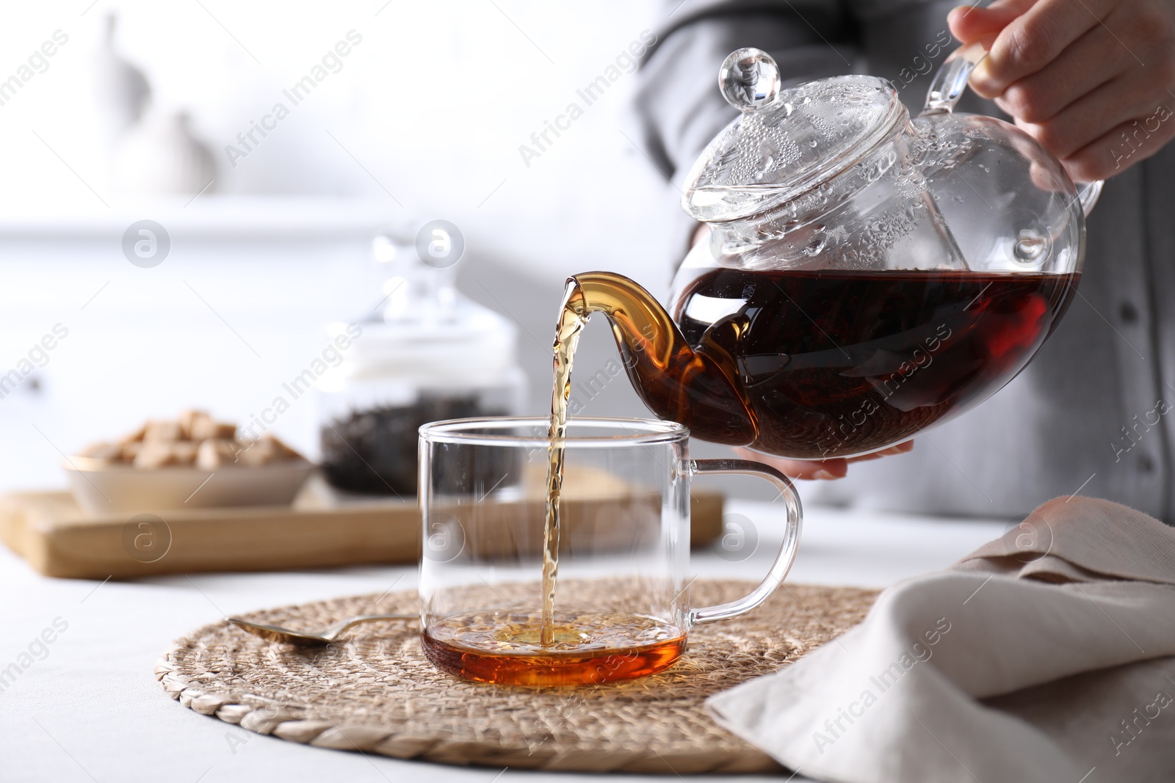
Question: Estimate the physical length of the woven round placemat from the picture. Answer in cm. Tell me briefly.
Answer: Maybe 22 cm.

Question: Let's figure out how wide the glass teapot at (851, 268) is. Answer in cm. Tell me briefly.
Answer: 17 cm, roughly.

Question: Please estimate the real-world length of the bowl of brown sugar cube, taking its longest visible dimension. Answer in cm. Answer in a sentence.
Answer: I'd say 12 cm.

